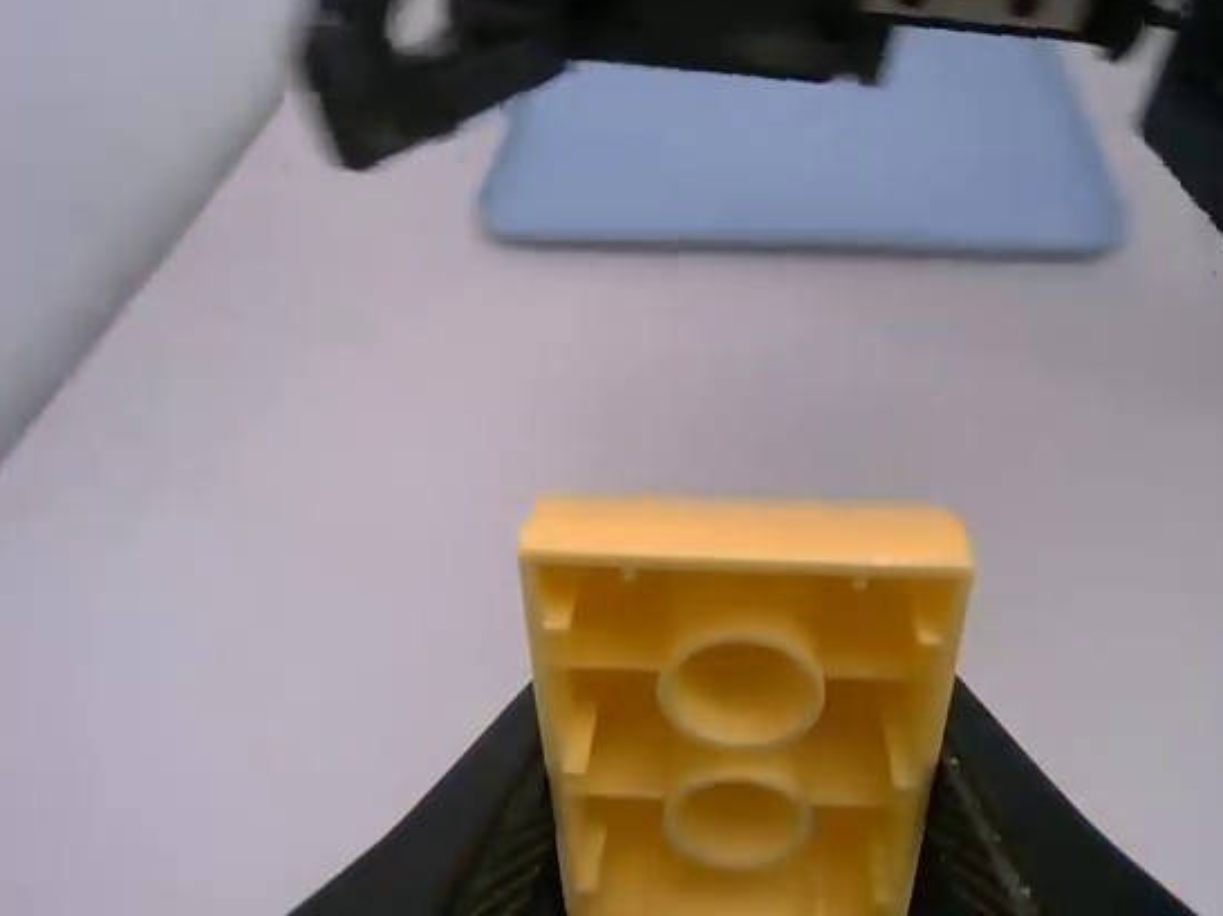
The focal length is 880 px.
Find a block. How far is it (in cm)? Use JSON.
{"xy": [742, 659], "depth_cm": 6.9}
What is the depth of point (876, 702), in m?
0.072
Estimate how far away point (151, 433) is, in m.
0.418
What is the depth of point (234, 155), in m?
0.595
